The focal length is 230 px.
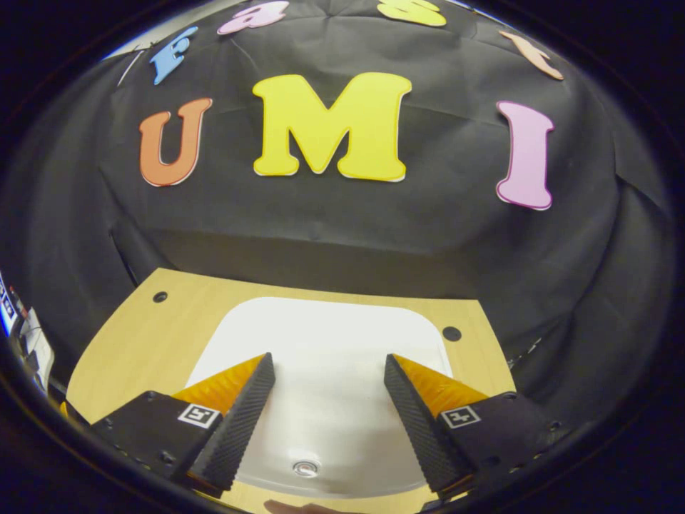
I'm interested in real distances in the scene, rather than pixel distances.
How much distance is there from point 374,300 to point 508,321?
1.581ft

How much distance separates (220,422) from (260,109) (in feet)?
1.86

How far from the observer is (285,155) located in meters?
0.44

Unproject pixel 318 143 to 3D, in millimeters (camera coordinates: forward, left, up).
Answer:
(416, 47, 267)

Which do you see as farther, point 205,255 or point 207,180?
point 205,255

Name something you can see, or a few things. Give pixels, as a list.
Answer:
- white lid (323,364)
- small round button (306,467)

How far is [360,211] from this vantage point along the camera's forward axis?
1.607ft

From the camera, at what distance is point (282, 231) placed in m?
0.54

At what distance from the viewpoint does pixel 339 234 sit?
0.52 meters

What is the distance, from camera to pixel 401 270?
1.818 ft

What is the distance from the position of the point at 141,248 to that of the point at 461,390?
0.97m

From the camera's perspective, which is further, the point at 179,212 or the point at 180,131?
the point at 179,212

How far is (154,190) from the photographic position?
49.5 centimetres

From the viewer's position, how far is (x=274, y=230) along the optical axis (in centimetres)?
53.8

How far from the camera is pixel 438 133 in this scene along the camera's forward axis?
368 millimetres

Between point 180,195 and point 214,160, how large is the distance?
0.17m

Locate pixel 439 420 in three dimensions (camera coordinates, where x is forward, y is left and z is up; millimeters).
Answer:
(62, -40, -73)

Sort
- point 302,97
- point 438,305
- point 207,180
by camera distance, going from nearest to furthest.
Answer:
point 302,97 < point 207,180 < point 438,305
